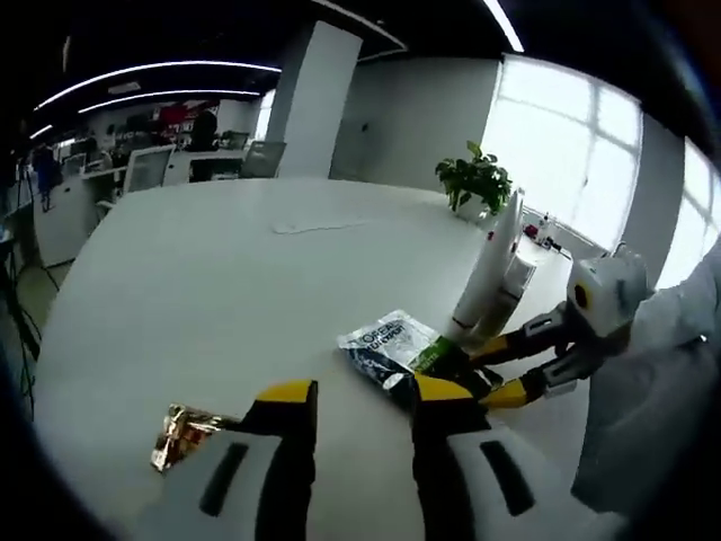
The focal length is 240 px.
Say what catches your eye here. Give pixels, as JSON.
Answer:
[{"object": "gold wrapper", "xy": [180, 434]}]

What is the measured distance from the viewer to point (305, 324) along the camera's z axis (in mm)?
243

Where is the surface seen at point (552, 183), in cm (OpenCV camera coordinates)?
(180.7, -84.4, 165.0)

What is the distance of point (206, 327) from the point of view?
19.8cm

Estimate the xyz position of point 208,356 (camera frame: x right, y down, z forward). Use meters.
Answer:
(-0.142, 0.078, 0.171)

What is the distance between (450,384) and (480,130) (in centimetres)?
271.8

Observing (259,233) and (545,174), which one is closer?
(259,233)

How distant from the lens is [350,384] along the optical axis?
0.188 meters

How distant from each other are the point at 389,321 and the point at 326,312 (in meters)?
0.073

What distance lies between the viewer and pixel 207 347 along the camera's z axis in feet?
0.585

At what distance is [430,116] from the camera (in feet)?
7.590

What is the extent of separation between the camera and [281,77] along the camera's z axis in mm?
2155

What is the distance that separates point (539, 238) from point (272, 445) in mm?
1417

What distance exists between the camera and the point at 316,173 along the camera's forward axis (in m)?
2.790

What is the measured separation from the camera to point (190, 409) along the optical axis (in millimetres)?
120

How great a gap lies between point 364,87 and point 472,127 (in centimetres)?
185.5

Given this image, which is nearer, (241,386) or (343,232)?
(241,386)

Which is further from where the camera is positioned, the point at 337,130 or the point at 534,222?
the point at 337,130
